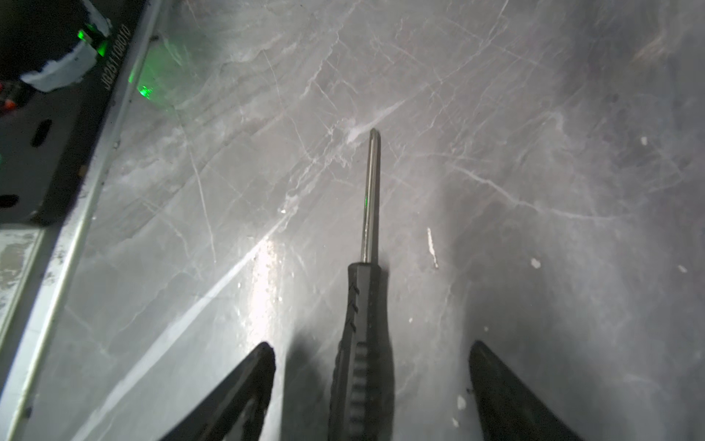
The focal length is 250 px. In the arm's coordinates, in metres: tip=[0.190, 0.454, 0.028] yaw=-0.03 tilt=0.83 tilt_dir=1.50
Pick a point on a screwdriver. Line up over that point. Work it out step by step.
Screwdriver: pixel (356, 375)
Where the gripper would land: (361, 354)
Gap right in the image ≈ -0.002 m
Gap up in the image ≈ -0.006 m
Image right, in the arm's axes = (cos(yaw), sin(yaw)) = (cos(-0.03), sin(-0.03)) = (1.000, -0.030)
Image up, in the arm's axes = (-sin(yaw), cos(yaw)) = (0.030, 1.000)
Move = gap right * image right + gap up * image up = -0.002 * (1.000, -0.030) + (-0.006) * (0.030, 1.000) = (-0.002, -0.006) m
Goal = tip + move = (0.190, 0.454) + (-0.002, -0.006) = (0.188, 0.448) m
Distance to move = sqrt((-0.002)^2 + (-0.006)^2) = 0.006 m
Lined up before the move (within 0.02 m)? 0.006 < 0.02, so yes
